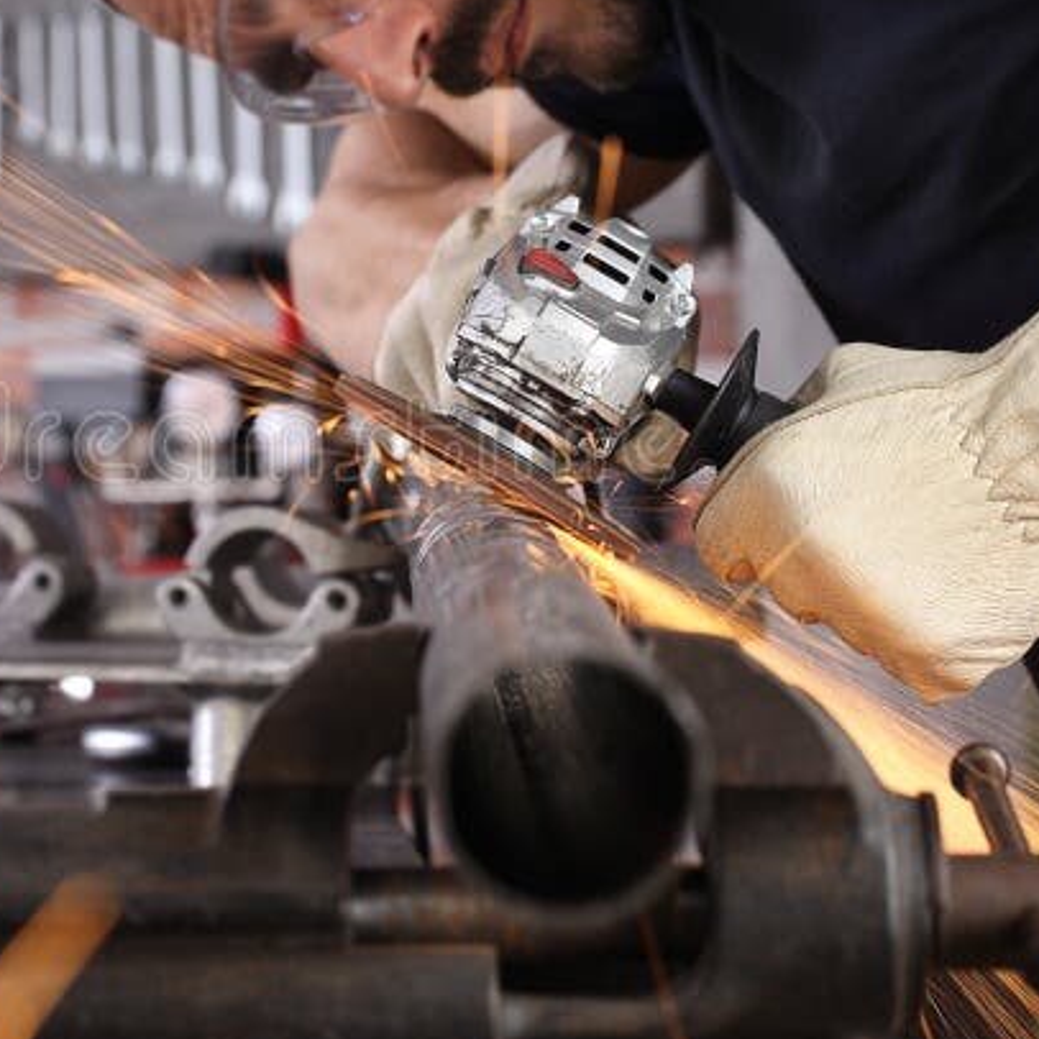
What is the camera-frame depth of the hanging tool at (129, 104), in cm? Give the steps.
Edges: (126, 22), (133, 173)
True span across the line of sight ≈ 34.7 cm
Span in the image = √((133 − 126)² + (173 − 22)²) = 151 px
Focal length ≈ 1780 px
Distance from the camera = focal length × true span ÷ span in the image = 1780 × 34.7 ÷ 151 = 409.0 cm
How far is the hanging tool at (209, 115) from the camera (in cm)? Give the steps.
Edges: (206, 58), (207, 190)
True span across the line of sight ≈ 29.7 cm
Span in the image = √((207 − 206)² + (190 − 58)²) = 132 px
Distance from the camera = focal length × true span ÷ span in the image = 1780 × 29.7 ÷ 132 = 400.5 cm
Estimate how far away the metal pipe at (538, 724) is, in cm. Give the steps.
Edges: (530, 517), (543, 910)
True span across the line of sight ≈ 12.6 cm
Span in the image = √((543 − 530)² + (910 − 517)²) = 393 px
Distance from the camera = focal length × true span ÷ span in the image = 1780 × 12.6 ÷ 393 = 57.1 cm
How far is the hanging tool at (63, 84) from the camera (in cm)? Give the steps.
Edges: (62, 12), (62, 157)
True span across the line of sight ≈ 33.9 cm
Span in the image = 157 − 12 = 145 px
Distance from the camera = focal length × true span ÷ span in the image = 1780 × 33.9 ÷ 145 = 416.2 cm
